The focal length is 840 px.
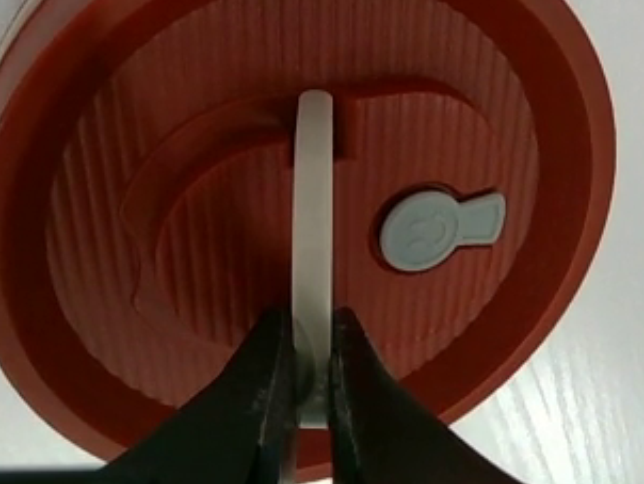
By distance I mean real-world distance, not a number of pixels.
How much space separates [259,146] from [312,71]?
0.014 meters

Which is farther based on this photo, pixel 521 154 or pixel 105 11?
pixel 521 154

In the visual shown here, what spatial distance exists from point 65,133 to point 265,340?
0.141 feet

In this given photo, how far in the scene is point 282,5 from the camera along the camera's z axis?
123 millimetres

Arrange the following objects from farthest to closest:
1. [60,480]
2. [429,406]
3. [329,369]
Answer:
[429,406]
[329,369]
[60,480]

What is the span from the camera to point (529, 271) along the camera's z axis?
6.33 inches

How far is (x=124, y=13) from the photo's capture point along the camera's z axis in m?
0.115

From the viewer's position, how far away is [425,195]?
0.467 ft

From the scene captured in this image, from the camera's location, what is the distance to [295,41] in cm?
12.7

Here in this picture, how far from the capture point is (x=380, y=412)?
0.094m

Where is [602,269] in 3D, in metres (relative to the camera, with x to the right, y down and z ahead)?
(0.083, 0.008, 0.249)

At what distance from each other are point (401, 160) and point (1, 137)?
63 millimetres

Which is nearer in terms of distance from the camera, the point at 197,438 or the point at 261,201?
the point at 197,438

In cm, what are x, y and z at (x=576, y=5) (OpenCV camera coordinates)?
(6.3, -5.9, 20.5)

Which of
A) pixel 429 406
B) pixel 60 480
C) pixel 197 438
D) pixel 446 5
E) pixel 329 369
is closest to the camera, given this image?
pixel 60 480

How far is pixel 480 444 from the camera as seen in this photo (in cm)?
27.2

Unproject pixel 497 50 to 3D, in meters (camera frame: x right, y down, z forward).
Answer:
(0.029, -0.032, 0.138)

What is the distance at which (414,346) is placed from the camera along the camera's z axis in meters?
0.161

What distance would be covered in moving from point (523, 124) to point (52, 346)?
0.089m

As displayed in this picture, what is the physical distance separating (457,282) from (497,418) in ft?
0.414

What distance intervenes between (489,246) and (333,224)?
0.032 metres

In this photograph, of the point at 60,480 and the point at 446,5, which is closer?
the point at 60,480

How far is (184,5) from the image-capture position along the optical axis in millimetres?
118
